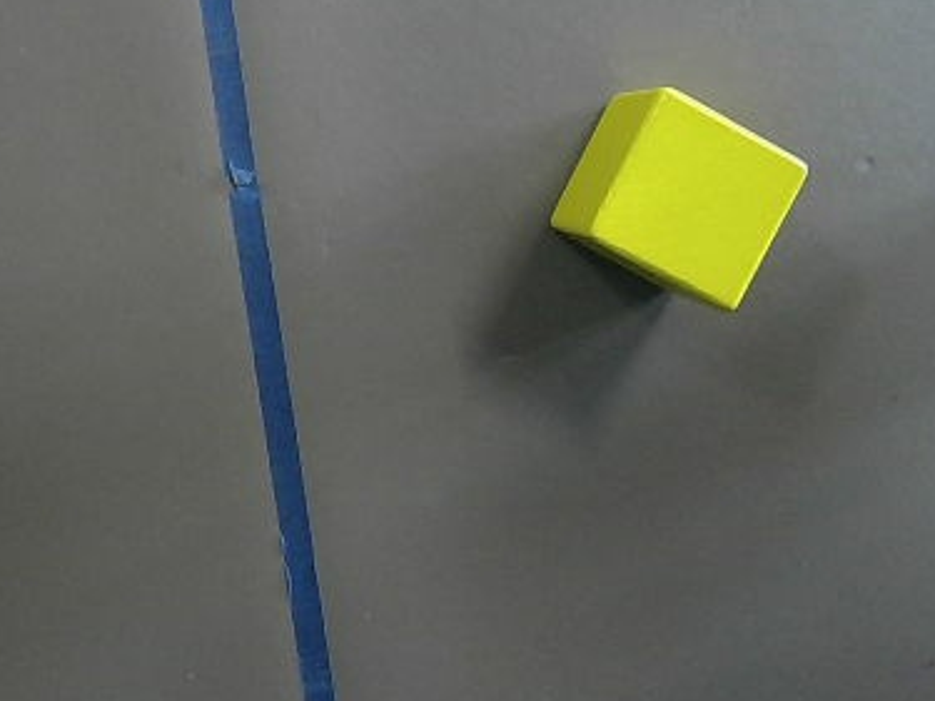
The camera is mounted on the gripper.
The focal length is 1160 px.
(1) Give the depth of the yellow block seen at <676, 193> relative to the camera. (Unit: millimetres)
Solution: The yellow block seen at <676, 193> lies at roughly 329 millimetres from the camera.
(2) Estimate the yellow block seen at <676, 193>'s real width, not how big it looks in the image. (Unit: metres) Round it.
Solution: The span of the yellow block seen at <676, 193> from edge to edge is 0.06 metres.
